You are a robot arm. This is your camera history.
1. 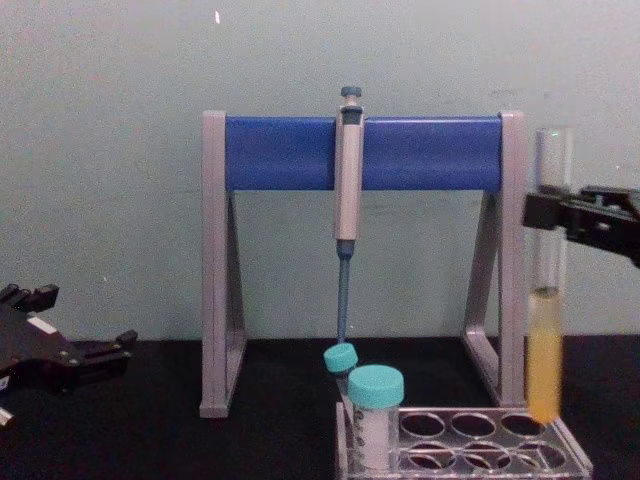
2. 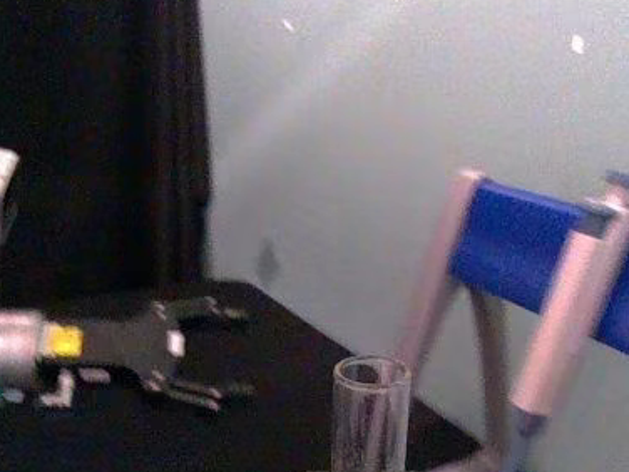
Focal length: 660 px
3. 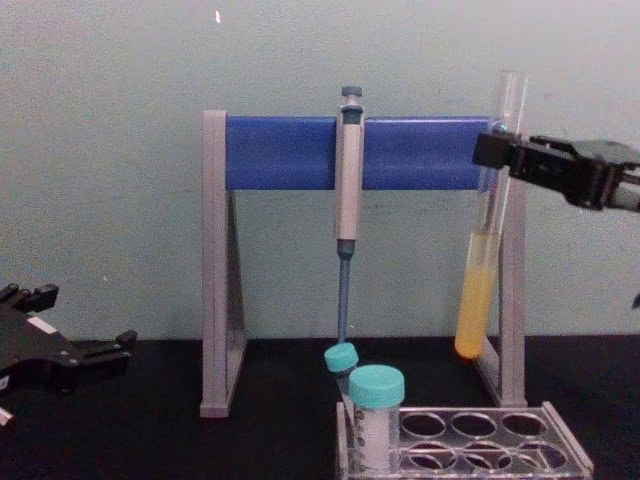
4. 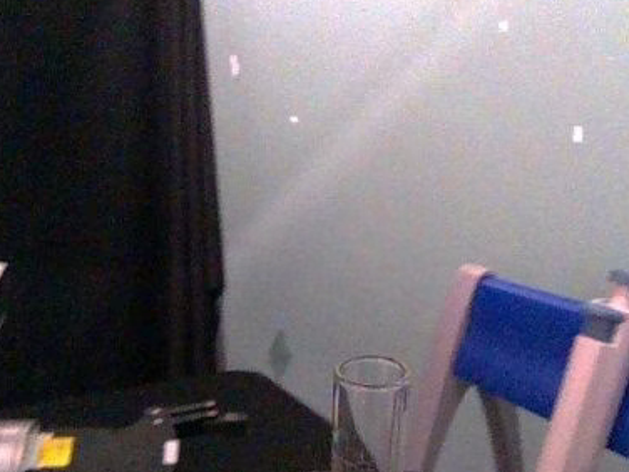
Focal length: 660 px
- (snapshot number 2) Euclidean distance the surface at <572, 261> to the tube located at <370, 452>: 24 centimeters.
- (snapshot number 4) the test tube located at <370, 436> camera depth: 14 centimeters.
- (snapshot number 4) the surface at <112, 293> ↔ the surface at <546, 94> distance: 76 centimeters.
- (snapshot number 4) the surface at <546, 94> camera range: 50 centimeters.
